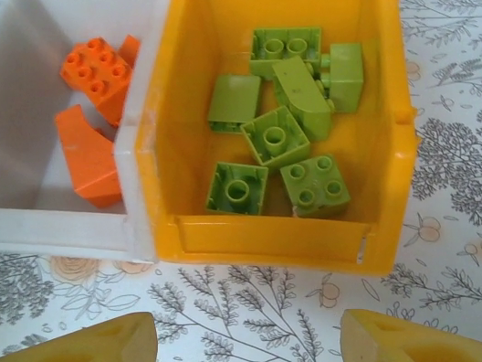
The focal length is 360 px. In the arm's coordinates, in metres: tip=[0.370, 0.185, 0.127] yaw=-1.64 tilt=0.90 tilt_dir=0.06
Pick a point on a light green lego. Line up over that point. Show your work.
Light green lego: at (236, 91)
Going straight down, the gripper lands at: (281, 345)
Error right in the picture ~ -0.018 m
Error up in the picture ~ 0.156 m
Picture right, in the arm's axes = (cos(yaw), sin(yaw)) = (cos(-1.64), sin(-1.64)) = (-0.069, -0.998)
Picture up, in the arm's axes = (-sin(yaw), cos(yaw)) = (0.998, -0.069)
Move = error right * picture right + error up * picture up = -0.018 * (-0.069, -0.998) + 0.156 * (0.998, -0.069) = (0.157, 0.007) m
Goal = tip + move = (0.370, 0.185) + (0.157, 0.007) = (0.527, 0.192) m
Distance to move = sqrt(0.157**2 + 0.007**2) = 0.157 m
Lined up before the move (within 0.02 m)? 0.157 >= 0.02, so no
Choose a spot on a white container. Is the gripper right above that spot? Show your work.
White container: at (14, 198)
Going straight down, the gripper lands at: (281, 345)
Error right in the picture ~ -0.165 m
Error up in the picture ~ 0.090 m
Picture right, in the arm's axes = (cos(yaw), sin(yaw)) = (cos(-1.64), sin(-1.64)) = (-0.069, -0.998)
Picture up, in the arm's axes = (-sin(yaw), cos(yaw)) = (0.998, -0.069)
Move = error right * picture right + error up * picture up = -0.165 * (-0.069, -0.998) + 0.090 * (0.998, -0.069) = (0.101, 0.158) m
Goal = tip + move = (0.370, 0.185) + (0.101, 0.158) = (0.471, 0.343) m
Distance to move = sqrt(0.101**2 + 0.158**2) = 0.188 m
Lined up (within 0.02 m)? 0.188 >= 0.02, so no
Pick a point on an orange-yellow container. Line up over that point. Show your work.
Orange-yellow container: at (216, 9)
Going straight down, the gripper lands at: (281, 345)
Error right in the picture ~ -0.026 m
Error up in the picture ~ 0.205 m
Picture right, in the arm's axes = (cos(yaw), sin(yaw)) = (cos(-1.64), sin(-1.64)) = (-0.069, -0.998)
Picture up, in the arm's axes = (-sin(yaw), cos(yaw)) = (0.998, -0.069)
Move = error right * picture right + error up * picture up = -0.026 * (-0.069, -0.998) + 0.205 * (0.998, -0.069) = (0.206, 0.012) m
Goal = tip + move = (0.370, 0.185) + (0.206, 0.012) = (0.576, 0.197) m
Distance to move = sqrt(0.206**2 + 0.012**2) = 0.206 m
Lined up before the move (within 0.02 m)? 0.206 >= 0.02, so no
